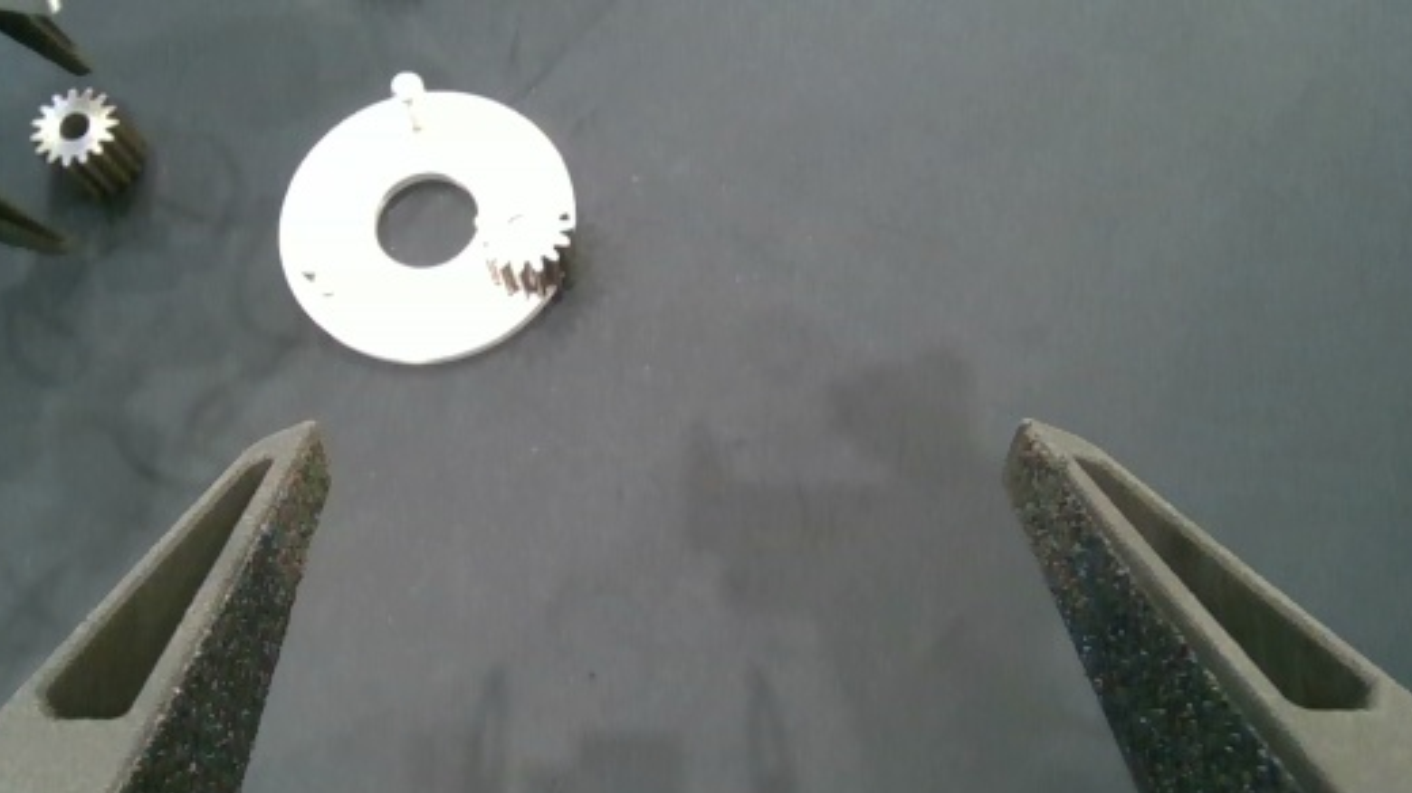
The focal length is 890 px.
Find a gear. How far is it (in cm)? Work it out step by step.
Location: (88, 139)
Edges: (62, 169), (116, 115)
Size in the image = √((116 − 62)² + (169 − 115)²) = 76 px
Actual size ≈ 3.6 cm
Distance = focal length × actual size ÷ size in the image = 890 × 3.6 ÷ 76 = 42.2 cm
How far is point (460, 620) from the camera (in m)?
0.37
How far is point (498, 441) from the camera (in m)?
0.39
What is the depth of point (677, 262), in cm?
40.4
